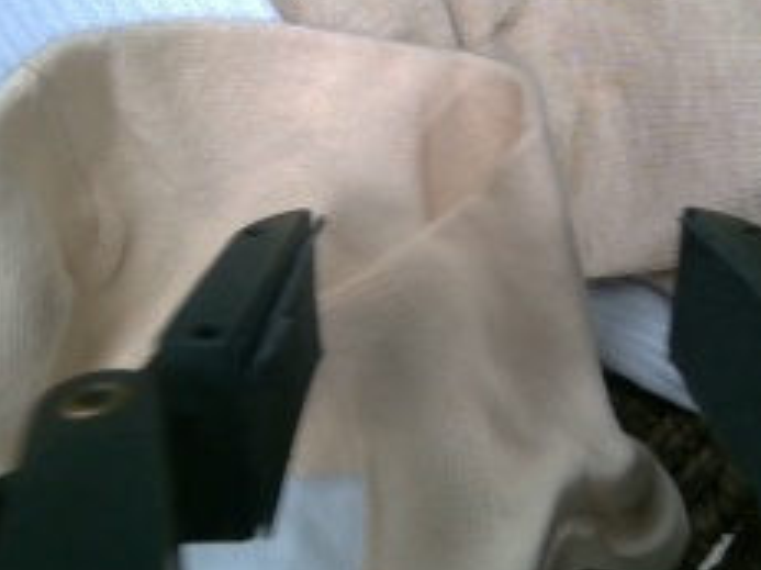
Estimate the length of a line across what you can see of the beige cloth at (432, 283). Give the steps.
Real size ~ 12.8 cm
Edge pixels: (209, 25), (674, 564)
Size in the image = sqrt((674 - 209)**2 + (564 - 25)**2) = 712 px
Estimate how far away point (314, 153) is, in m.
0.117
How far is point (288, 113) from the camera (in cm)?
11.4
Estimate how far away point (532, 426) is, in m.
0.112
